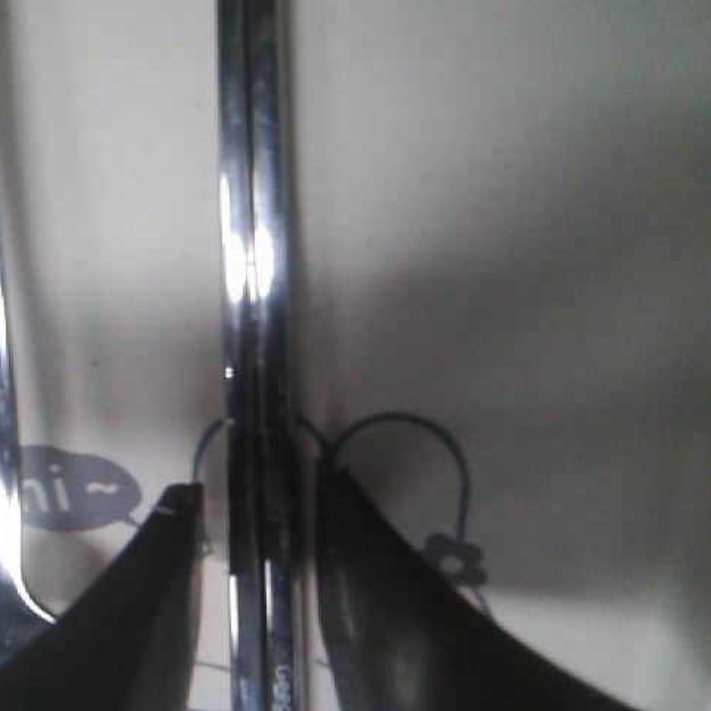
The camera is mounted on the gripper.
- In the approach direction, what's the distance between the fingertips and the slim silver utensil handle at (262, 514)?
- roughly 1.2 cm
